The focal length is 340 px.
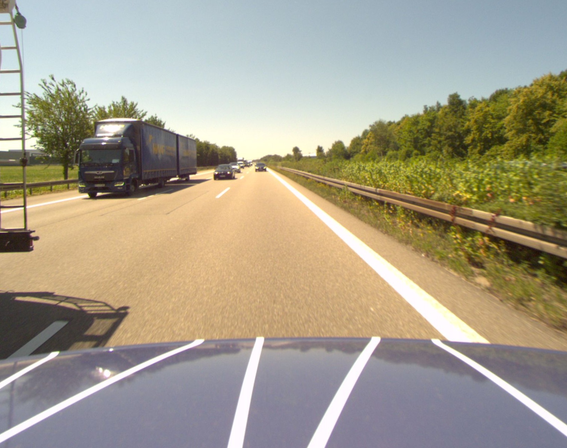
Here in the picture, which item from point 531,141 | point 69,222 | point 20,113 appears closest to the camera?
point 20,113

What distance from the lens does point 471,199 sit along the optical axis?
5.56 meters

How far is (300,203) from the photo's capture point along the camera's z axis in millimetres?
12975

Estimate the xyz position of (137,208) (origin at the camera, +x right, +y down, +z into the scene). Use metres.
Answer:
(-5.57, -0.59, 12.69)

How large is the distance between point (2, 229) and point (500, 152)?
2426 inches

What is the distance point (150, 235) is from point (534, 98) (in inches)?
2296

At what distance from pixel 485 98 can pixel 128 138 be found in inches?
2780

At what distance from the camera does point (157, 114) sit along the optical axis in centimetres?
5911

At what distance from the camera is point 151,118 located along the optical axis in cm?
5616

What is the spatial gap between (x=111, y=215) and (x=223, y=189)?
985 centimetres

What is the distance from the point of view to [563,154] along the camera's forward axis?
36.1 meters

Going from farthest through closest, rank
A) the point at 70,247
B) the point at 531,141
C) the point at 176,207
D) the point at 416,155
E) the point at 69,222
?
1. the point at 416,155
2. the point at 531,141
3. the point at 176,207
4. the point at 69,222
5. the point at 70,247

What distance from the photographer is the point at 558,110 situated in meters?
44.2

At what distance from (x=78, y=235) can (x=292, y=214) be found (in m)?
5.86

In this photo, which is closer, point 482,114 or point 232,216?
point 232,216

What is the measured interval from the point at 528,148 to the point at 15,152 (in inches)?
2349

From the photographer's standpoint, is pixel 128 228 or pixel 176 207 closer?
pixel 128 228

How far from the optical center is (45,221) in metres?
10.3

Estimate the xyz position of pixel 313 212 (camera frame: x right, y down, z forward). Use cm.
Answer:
(89, -41, 1122)

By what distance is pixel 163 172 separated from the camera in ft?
71.2

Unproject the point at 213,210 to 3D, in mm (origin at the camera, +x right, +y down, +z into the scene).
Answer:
(-2493, -521, 11864)

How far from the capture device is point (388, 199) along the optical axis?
8450 mm

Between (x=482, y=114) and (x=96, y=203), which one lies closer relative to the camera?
(x=96, y=203)
